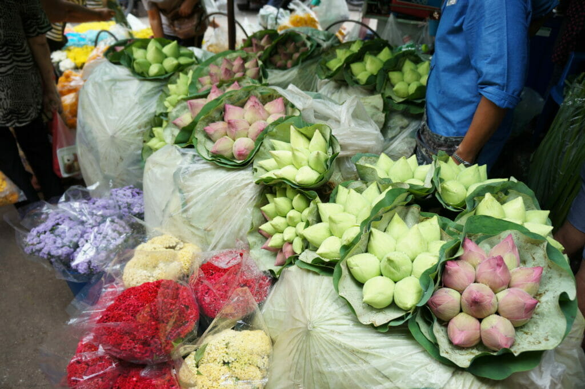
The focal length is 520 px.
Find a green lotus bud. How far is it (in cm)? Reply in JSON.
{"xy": [408, 293], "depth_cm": 78.8}
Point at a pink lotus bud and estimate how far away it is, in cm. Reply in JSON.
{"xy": [516, 306], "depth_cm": 72.5}
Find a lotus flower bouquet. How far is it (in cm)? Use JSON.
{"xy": [496, 301], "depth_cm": 74.4}
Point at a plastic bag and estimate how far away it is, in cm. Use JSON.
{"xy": [114, 124], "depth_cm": 168.3}
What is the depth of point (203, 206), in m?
1.216
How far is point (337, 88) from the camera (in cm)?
158.2
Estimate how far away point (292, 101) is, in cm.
126.3
